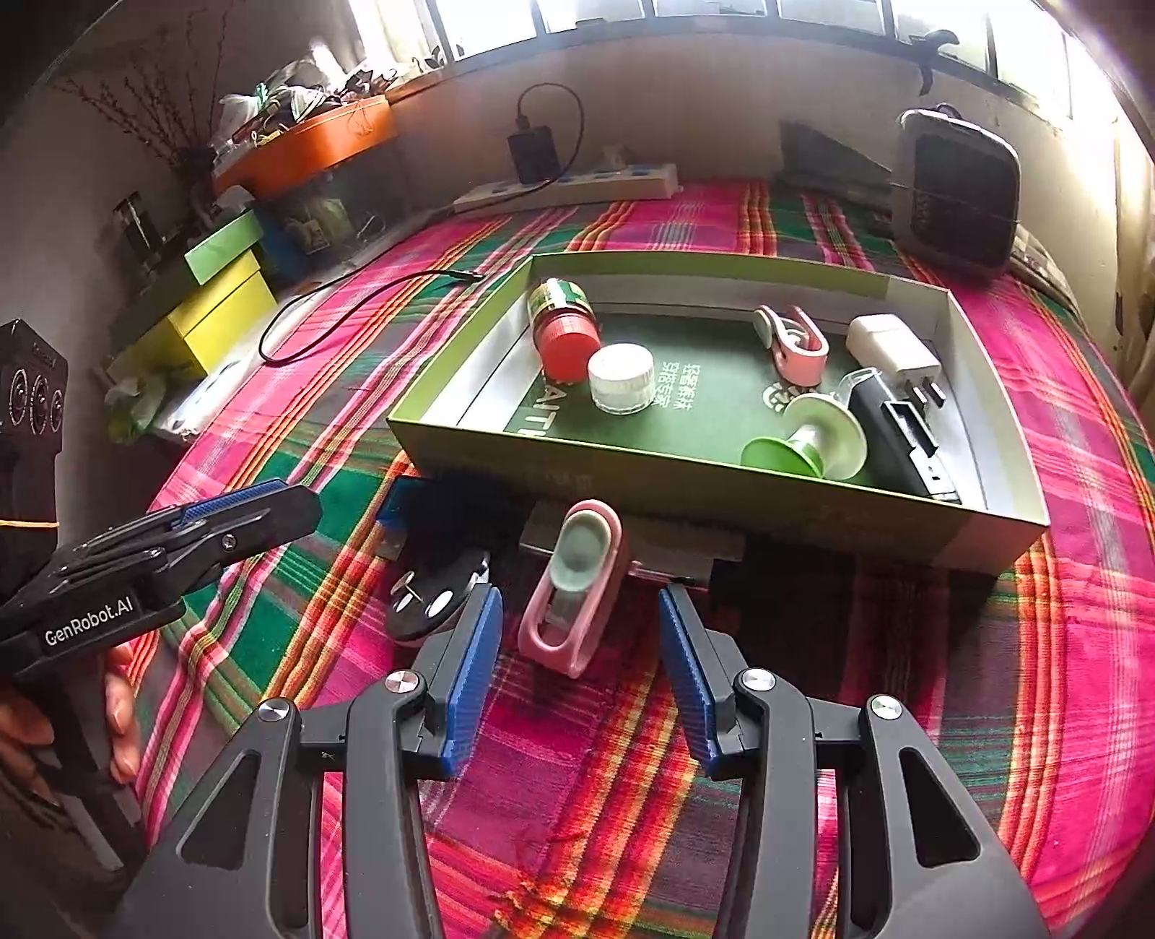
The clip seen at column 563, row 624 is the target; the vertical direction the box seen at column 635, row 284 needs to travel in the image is down.
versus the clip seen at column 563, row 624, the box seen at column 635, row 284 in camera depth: farther
